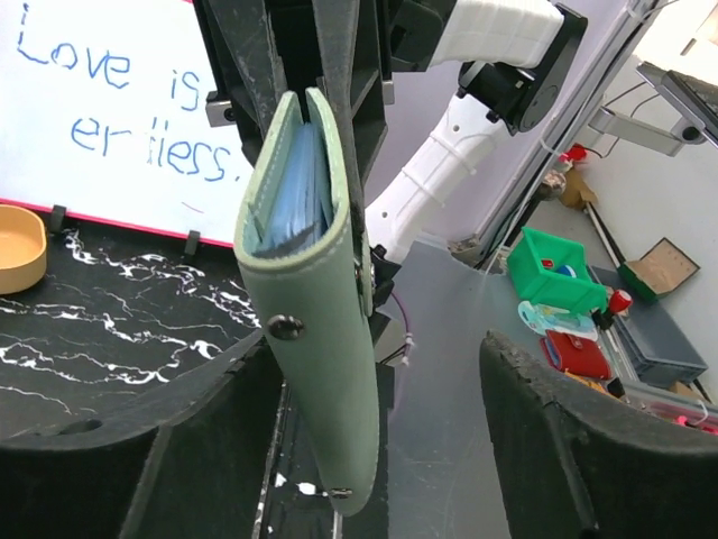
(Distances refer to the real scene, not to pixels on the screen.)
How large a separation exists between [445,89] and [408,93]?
0.057m

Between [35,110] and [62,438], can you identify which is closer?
[62,438]

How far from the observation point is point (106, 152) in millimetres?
606

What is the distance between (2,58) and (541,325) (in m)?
0.827

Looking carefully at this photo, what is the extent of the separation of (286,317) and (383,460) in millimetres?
485

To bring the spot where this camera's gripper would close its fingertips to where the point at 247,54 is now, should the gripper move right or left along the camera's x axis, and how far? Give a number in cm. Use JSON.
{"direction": "left", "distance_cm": 4.0}

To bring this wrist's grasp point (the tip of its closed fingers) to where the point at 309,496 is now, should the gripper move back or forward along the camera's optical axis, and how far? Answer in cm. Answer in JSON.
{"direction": "forward", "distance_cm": 32.4}

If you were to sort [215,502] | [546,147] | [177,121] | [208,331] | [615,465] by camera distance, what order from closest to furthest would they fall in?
[615,465] < [215,502] < [208,331] < [177,121] < [546,147]

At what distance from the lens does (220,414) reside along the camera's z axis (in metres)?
0.095

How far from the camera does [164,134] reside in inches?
24.51

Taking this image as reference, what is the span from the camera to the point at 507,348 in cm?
11.5

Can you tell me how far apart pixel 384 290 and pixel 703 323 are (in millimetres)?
2505

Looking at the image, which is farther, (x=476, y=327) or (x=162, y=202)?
(x=476, y=327)

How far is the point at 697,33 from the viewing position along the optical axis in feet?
10.580

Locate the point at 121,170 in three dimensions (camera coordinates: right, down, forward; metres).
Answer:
(-0.291, -0.122, 0.611)

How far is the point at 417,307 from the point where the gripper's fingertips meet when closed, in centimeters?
60.0

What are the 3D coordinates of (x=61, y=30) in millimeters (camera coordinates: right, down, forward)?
(-349, -280, 586)

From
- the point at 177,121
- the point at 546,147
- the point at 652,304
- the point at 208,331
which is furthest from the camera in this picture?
the point at 652,304

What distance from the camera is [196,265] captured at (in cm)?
64.3

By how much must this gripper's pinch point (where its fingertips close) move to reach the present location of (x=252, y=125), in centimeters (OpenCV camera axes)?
(-4.8, -7.6, 4.5)

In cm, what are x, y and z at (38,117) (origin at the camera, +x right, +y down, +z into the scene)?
(-37.3, -17.7, 58.4)

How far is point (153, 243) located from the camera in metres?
0.645

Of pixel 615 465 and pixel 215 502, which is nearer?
pixel 615 465

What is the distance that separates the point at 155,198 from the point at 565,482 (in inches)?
24.88

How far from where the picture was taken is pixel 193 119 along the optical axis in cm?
63.1

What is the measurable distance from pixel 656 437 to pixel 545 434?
26 mm

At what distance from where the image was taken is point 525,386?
3.80 inches
